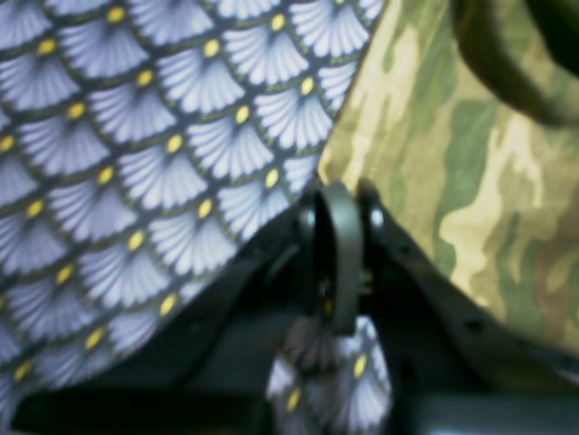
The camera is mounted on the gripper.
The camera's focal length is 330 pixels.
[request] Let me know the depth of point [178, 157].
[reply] Along the camera's viewing axis, point [178, 157] is 13.5 centimeters out.
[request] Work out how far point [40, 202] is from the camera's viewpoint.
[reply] From where the picture was taken, point [40, 202] is about 13.7 centimeters away.
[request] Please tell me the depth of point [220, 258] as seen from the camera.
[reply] The depth of point [220, 258] is 13.3 centimeters.
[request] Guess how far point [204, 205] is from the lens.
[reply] From the viewpoint of this photo, point [204, 205] is 13.4 centimeters away.
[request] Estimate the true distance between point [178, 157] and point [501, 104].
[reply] The distance from point [178, 157] to point [501, 104] is 12.9 centimeters.
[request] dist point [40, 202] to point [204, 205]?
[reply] As the crow flies, point [40, 202] to point [204, 205] is 6.2 centimeters.
